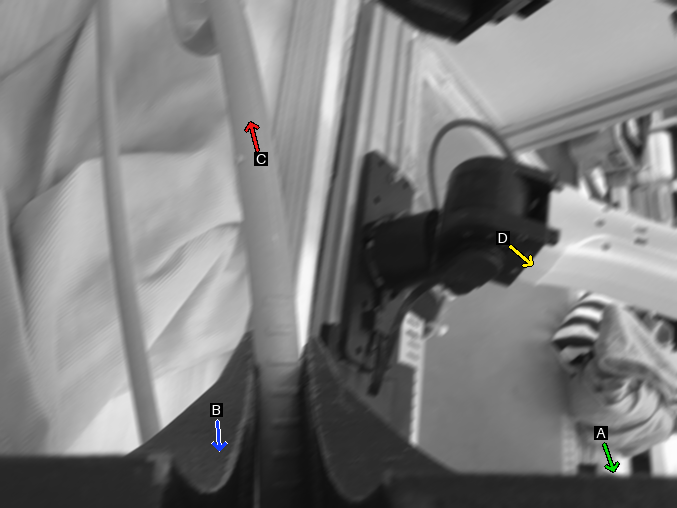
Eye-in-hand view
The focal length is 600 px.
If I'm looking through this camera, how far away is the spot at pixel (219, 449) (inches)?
3.1 in.
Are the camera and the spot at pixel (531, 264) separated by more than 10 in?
Yes.
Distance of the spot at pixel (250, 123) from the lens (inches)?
5.0 in.
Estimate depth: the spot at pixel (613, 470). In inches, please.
33.4 in.
